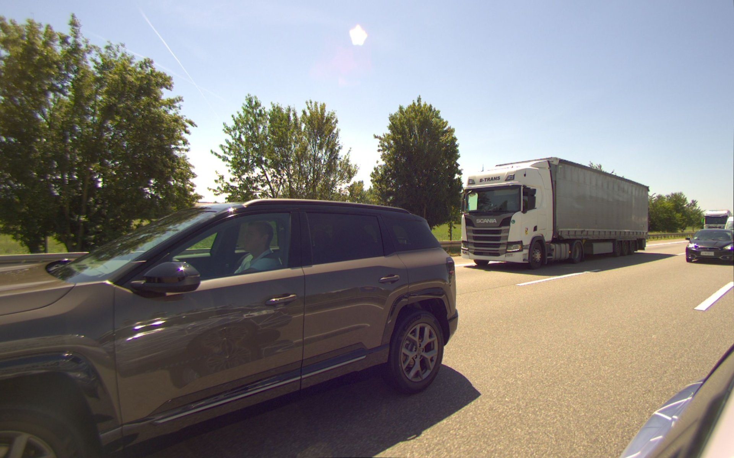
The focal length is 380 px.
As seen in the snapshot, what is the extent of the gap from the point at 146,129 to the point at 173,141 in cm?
371

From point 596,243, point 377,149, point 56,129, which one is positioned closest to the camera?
point 56,129

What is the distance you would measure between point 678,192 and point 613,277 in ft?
289

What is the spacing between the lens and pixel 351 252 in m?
3.01

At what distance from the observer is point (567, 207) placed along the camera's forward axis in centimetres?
1494

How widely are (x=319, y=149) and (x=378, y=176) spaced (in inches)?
229

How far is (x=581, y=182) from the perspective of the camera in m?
15.9

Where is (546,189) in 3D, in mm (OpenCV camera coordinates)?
(6794, -1232, 13990)

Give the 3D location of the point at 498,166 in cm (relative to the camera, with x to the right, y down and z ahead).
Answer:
(547, -226, 1525)

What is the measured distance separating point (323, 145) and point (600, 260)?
1429cm

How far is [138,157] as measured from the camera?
14740 millimetres

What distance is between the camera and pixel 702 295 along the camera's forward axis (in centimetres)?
814

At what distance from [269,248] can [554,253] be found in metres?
14.5

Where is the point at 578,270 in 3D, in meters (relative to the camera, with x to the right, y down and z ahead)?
(7.16, 1.45, 12.52)

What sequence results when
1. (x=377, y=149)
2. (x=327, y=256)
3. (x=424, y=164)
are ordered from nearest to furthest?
(x=327, y=256) < (x=424, y=164) < (x=377, y=149)

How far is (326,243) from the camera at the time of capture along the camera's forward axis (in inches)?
130

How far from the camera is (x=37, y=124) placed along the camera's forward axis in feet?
42.0

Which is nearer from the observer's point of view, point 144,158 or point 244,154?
point 144,158

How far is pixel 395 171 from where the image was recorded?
2726cm

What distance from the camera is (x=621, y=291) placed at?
8640mm

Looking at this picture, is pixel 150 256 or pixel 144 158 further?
pixel 144 158

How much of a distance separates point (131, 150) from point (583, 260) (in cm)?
1884

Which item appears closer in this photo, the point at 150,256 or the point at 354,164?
the point at 150,256
